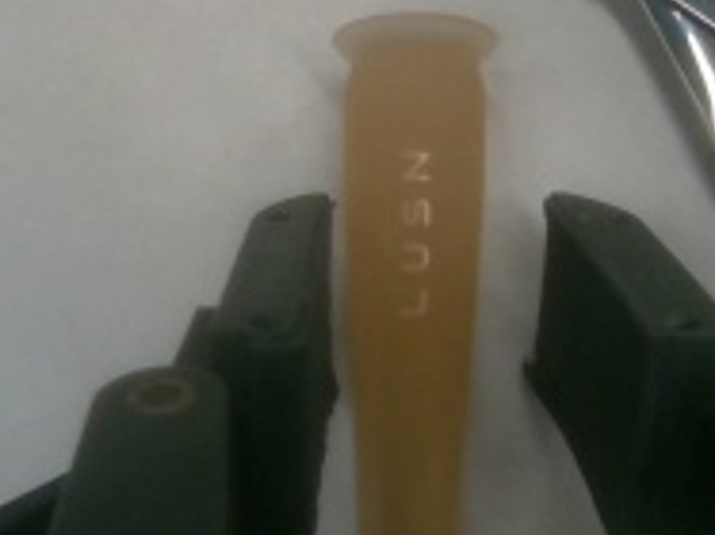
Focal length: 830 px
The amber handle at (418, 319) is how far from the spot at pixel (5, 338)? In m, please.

0.059

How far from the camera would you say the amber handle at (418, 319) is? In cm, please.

10.0

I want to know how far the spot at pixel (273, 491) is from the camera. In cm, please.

7.3

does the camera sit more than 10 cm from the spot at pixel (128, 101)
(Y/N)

Y

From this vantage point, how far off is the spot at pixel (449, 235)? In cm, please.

10.1

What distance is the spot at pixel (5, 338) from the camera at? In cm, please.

11.7

